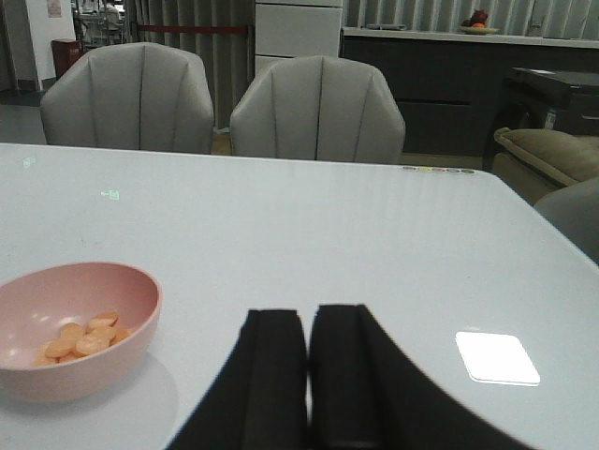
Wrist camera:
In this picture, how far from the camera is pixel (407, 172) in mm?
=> 883
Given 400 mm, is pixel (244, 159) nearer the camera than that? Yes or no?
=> no
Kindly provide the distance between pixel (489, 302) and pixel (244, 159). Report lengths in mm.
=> 561
